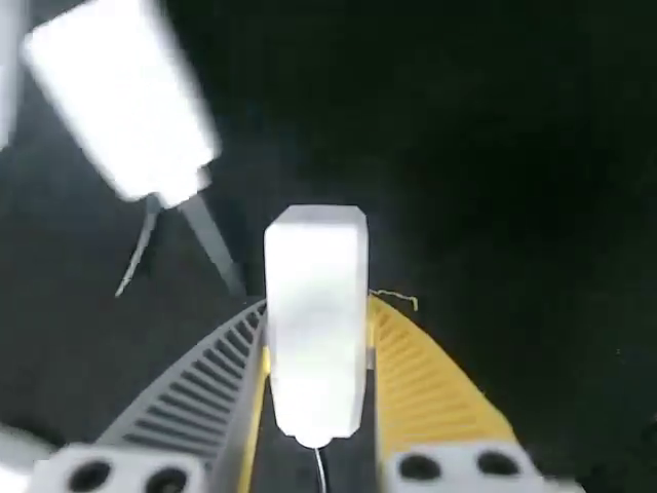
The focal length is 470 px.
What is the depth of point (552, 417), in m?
0.206
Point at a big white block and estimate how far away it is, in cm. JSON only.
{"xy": [315, 245], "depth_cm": 10.6}
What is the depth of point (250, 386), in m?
0.099
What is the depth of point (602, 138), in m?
0.154
